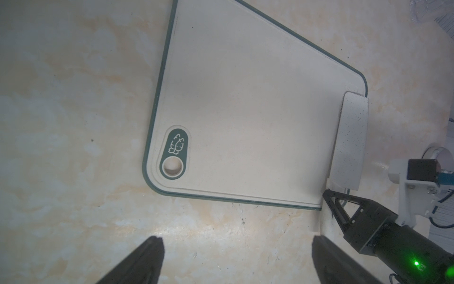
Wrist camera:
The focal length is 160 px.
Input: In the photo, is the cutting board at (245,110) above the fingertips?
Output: yes
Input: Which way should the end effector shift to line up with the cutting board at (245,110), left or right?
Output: right
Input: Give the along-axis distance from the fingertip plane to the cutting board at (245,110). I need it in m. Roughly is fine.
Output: approx. 0.19 metres
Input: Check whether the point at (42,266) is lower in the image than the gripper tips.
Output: yes
